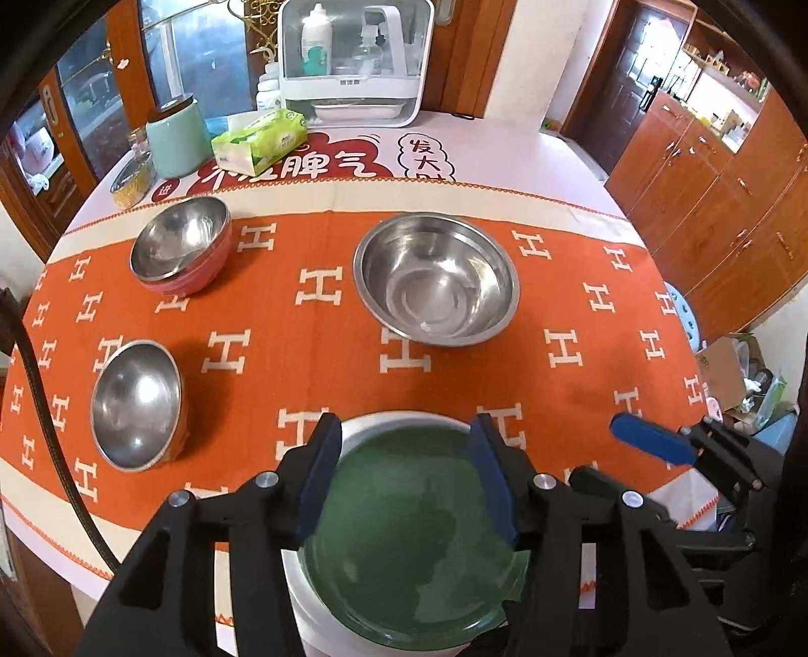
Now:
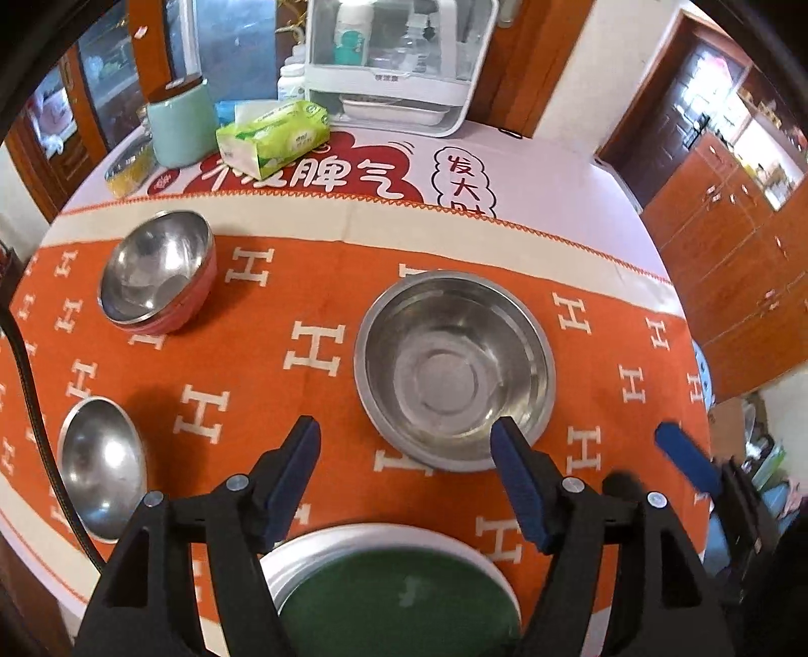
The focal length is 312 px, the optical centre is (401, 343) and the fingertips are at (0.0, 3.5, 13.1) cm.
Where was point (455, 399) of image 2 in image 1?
[439, 312]
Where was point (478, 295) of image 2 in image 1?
[444, 228]
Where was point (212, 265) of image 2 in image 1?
[230, 232]
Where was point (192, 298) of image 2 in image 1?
[216, 256]
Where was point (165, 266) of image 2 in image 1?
[187, 241]
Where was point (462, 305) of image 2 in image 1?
[432, 238]
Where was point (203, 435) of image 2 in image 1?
[229, 369]
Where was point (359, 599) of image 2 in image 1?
[379, 478]
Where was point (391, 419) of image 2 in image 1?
[391, 319]
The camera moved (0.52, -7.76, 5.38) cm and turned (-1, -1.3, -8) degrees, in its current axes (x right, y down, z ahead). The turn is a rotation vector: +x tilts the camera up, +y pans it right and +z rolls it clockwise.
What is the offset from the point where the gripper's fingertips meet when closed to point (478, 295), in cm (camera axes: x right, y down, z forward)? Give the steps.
Same point in image 1: (444, 228)
Lens distortion: too large to triangulate
Depth by eye ≈ 24.8 cm
Right of the camera ≈ 6.3 cm
Down from the camera ≈ -3.9 cm
From the fingertips = (right, down, depth) - fingertips = (6.3, -3.9, 24.8) - (0.0, 3.5, 13.1) = (6.3, -7.4, 11.7) cm
Between the fingers? no
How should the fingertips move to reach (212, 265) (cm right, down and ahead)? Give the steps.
Same point in image 1: (230, 232)
Lens distortion: too large to triangulate
Depth by eye ≈ 21.9 cm
Right of the camera ≈ -15.7 cm
Down from the camera ≈ -6.5 cm
From the fingertips = (right, down, depth) - fingertips = (-15.7, -6.5, 21.9) - (0.0, 3.5, 13.1) = (-15.7, -10.0, 8.8) cm
Between the fingers? no
